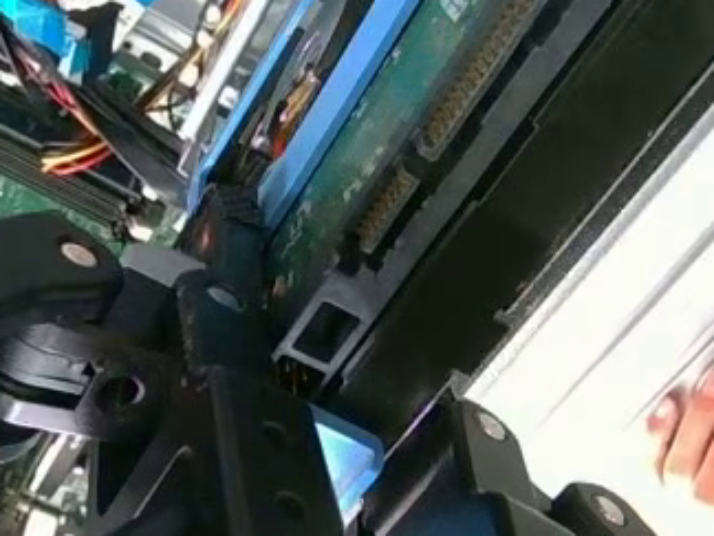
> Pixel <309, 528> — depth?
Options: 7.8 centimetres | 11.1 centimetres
7.8 centimetres
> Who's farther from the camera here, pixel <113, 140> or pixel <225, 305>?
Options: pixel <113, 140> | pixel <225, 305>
pixel <113, 140>
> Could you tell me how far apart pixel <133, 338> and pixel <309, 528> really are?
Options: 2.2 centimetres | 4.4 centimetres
4.4 centimetres
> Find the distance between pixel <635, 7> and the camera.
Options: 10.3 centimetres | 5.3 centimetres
10.3 centimetres
